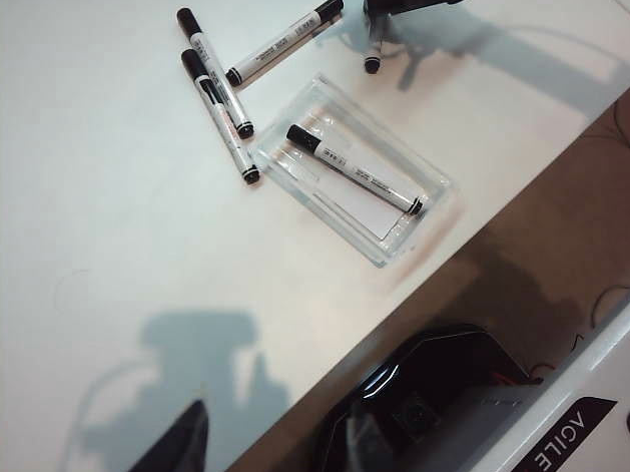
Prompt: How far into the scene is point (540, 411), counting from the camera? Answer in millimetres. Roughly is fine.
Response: roughly 416 millimetres

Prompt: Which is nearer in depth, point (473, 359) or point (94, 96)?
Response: point (94, 96)

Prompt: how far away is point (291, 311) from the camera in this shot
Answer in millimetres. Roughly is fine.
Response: roughly 407 millimetres

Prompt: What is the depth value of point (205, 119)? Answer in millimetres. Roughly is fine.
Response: roughly 444 millimetres

